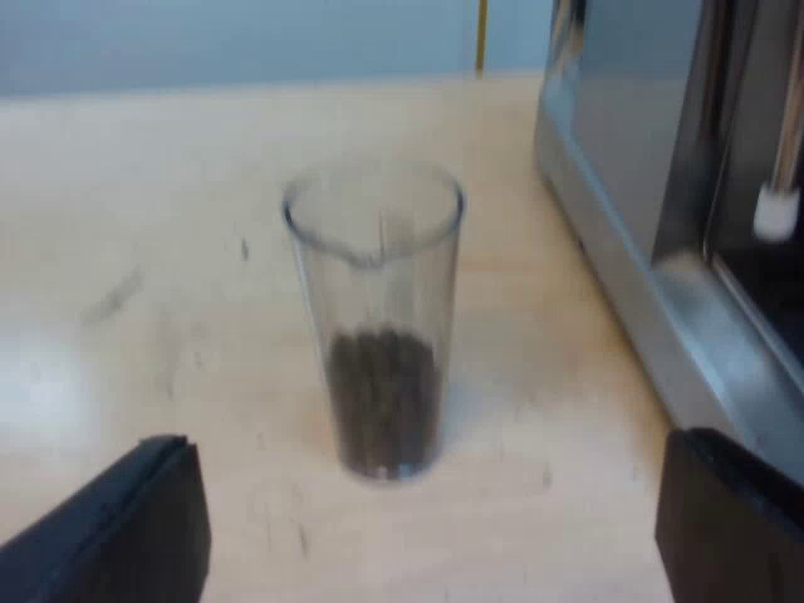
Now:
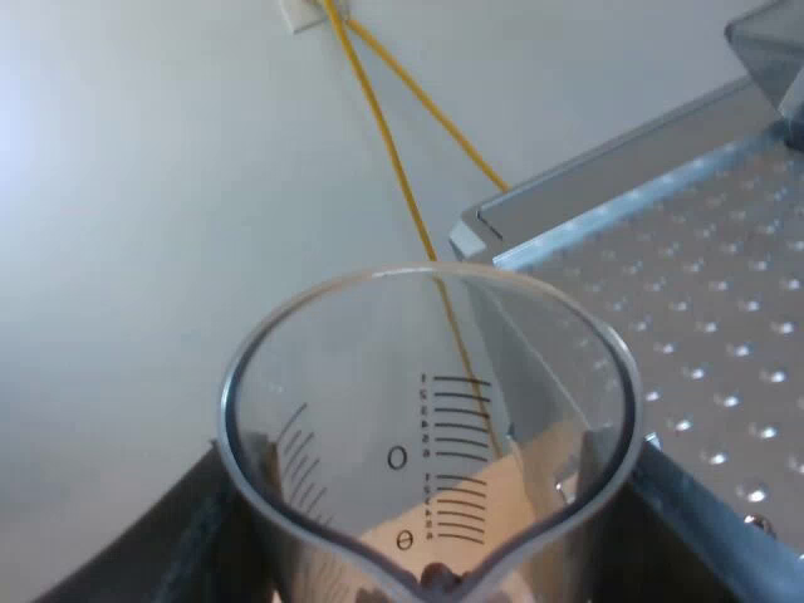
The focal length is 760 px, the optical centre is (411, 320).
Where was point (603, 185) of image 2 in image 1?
out of view
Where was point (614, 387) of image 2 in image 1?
moved
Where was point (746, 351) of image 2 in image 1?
out of view
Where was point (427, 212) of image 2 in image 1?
out of view
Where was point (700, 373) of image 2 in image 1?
out of view
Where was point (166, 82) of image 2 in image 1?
out of view
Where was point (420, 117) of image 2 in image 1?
out of view
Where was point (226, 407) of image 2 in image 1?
moved
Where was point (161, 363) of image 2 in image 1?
out of view
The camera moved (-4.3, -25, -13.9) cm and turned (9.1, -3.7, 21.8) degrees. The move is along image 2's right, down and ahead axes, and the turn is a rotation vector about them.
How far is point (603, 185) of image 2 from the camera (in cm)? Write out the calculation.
In image 1: out of view, so can't triangulate
Depth by eye ≈ 39.2 cm
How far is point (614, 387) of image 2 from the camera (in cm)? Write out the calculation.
In image 1: it moved, so can't triangulate
Depth by eye ≈ 10.3 cm
